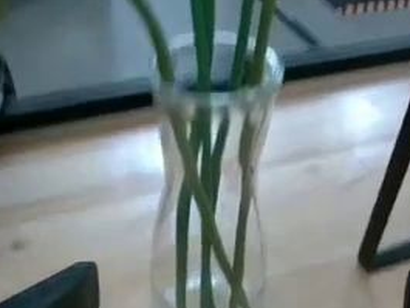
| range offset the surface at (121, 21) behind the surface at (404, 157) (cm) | 230.0 |
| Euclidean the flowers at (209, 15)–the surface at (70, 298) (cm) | 12.0 |
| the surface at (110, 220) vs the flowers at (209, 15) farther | surface at (110, 220) |
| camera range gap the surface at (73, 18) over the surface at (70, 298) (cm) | 245.7 |
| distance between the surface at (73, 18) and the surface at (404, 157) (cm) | 251.5 |
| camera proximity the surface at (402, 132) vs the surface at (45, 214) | surface at (402, 132) |
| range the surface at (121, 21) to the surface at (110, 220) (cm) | 235.0 |
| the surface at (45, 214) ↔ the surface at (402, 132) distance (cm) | 21.6 |
